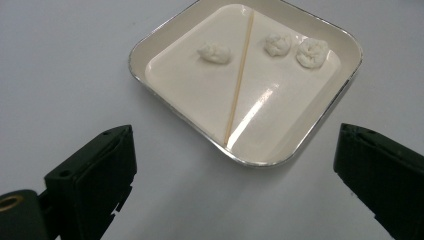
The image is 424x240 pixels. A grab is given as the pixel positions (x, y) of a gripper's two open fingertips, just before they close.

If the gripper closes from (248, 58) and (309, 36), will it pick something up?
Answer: No

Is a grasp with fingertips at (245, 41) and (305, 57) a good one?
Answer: No

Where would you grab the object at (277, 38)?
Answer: [[254, 27], [299, 73]]

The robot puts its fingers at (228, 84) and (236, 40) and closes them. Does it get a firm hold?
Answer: No

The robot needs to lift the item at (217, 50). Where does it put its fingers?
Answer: [[211, 73], [216, 41]]

